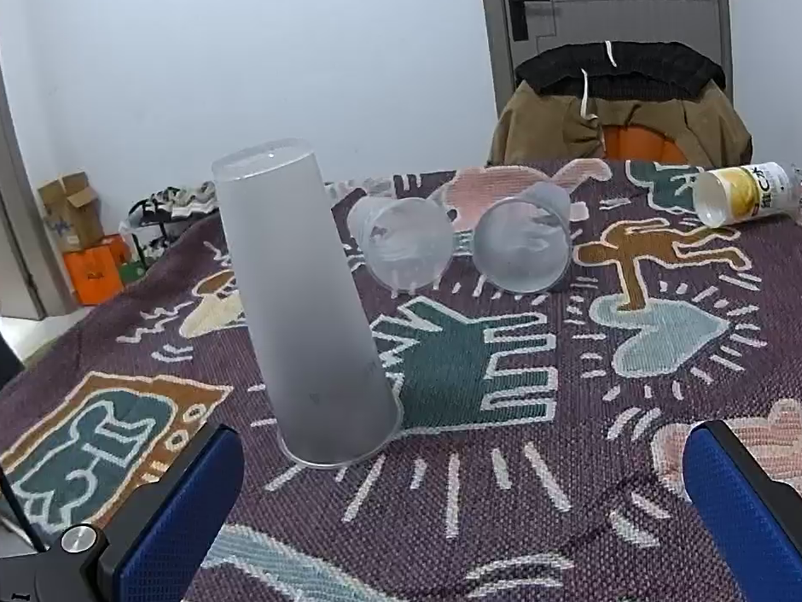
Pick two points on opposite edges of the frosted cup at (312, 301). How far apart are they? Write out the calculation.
True size ≈ 6.4 cm
Edges: (246, 320), (356, 289)
Size in the image = sqrt((356 - 246)^2 + (320 - 289)^2) = 114 px
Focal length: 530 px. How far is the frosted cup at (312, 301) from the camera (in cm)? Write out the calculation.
Distance = focal length * true size / size in the image = 530 * 6.4 / 114 = 29.8 cm
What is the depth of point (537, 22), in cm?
168.3
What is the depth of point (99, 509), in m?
0.266
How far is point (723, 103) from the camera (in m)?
1.013
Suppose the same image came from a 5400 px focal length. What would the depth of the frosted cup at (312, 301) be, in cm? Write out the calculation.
Distance = focal length * true size / size in the image = 5400 * 6.4 / 114 = 303.2 cm
